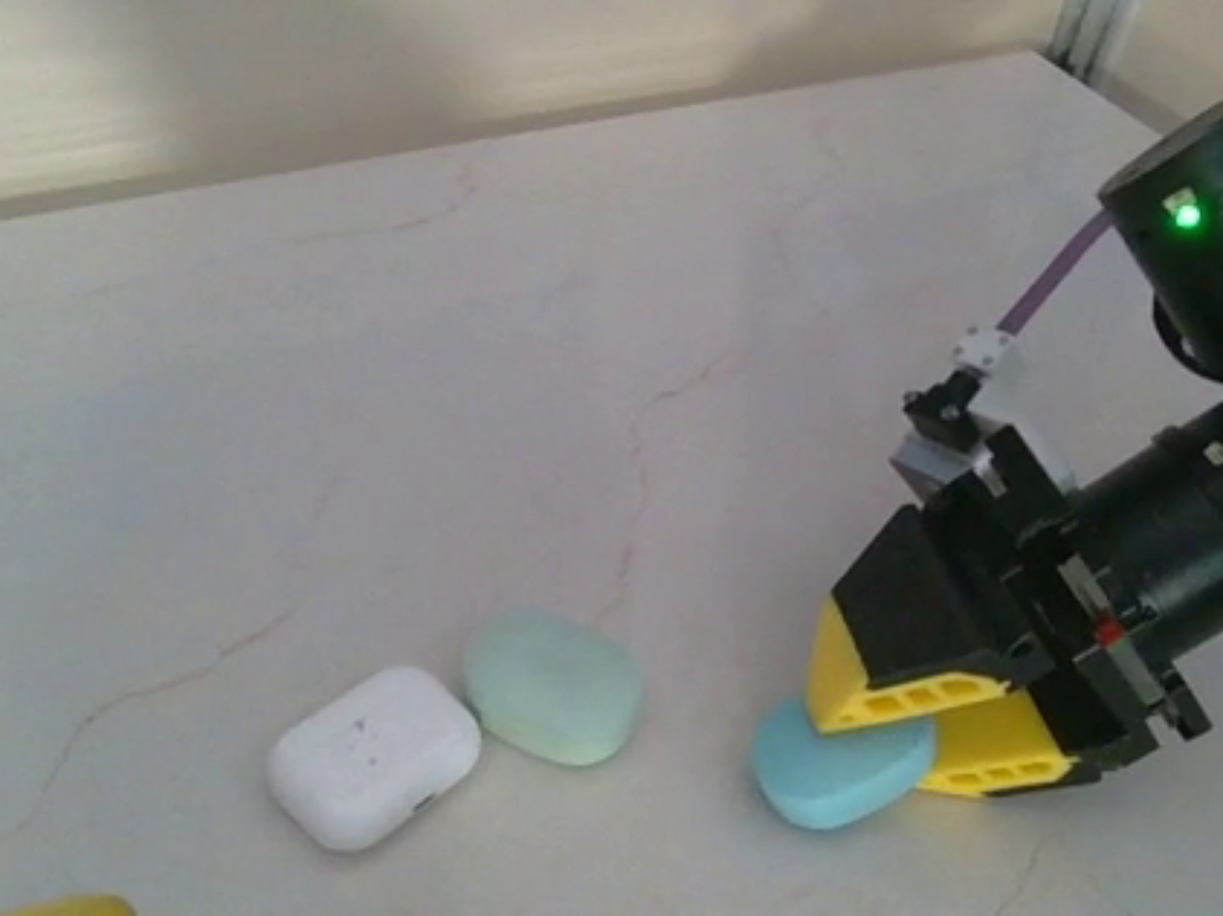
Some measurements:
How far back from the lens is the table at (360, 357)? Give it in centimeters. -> about 49.1 cm
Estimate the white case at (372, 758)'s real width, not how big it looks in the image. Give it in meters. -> about 0.042 m
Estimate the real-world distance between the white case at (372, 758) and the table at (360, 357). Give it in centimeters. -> about 21.6 cm
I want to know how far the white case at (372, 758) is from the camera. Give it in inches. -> about 13.2 in
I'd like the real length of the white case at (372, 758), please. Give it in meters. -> about 0.059 m
